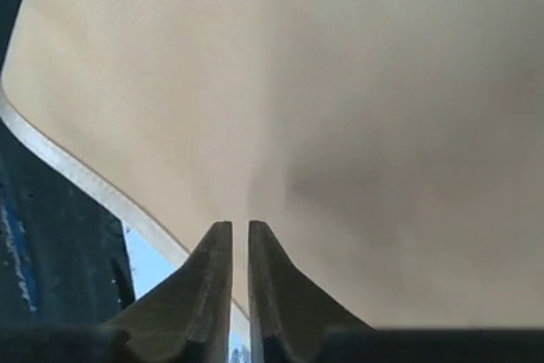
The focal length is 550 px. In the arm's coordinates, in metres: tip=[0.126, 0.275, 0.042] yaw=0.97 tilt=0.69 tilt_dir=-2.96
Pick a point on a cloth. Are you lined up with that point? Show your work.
Cloth: at (398, 42)
Spot straight below the gripper: (285, 195)
Offset right in the image ≈ 0.031 m
Offset up in the image ≈ 0.050 m
Image right, in the arm's axes = (cos(yaw), sin(yaw)) = (cos(0.97), sin(0.97)) = (0.565, 0.825)
Image up, in the arm's axes = (-sin(yaw), cos(yaw)) = (-0.825, 0.565)
Move = offset right × image right + offset up × image up = 0.031 × (0.565, 0.825) + 0.050 × (-0.825, 0.565) = (-0.024, 0.054) m
Goal = tip + move = (0.126, 0.275) + (-0.024, 0.054) = (0.102, 0.329) m
Distance to move = √((-0.024)² + 0.054²) = 0.059 m
Lined up (within 0.02 m)? 0.059 ≥ 0.02, so no
